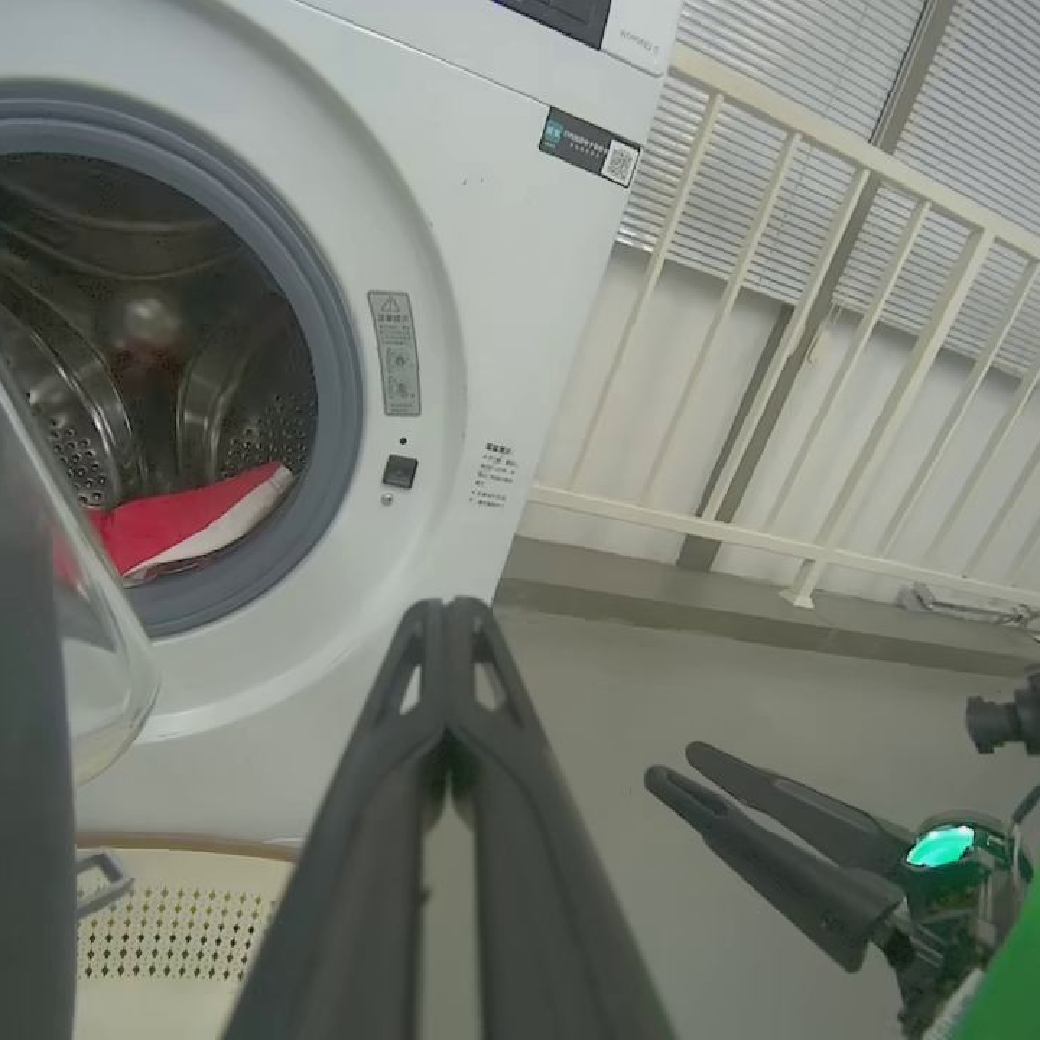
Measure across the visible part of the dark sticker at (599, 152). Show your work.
Real size: about 6.2 cm
Endpoints: (544, 128), (634, 167)
Size in pixels = sqrt((634 - 544)^2 + (167 - 128)^2) = 98 px
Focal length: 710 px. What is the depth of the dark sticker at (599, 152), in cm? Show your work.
Depth = focal length * real size / size in pixels = 710 * 6.2 / 98 = 44.9 cm
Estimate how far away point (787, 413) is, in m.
1.630
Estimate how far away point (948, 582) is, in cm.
191.8
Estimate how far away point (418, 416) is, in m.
0.479
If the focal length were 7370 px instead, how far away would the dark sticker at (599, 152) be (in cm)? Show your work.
Depth = focal length * real size / size in pixels = 7370 * 6.2 / 98 = 466.3 cm
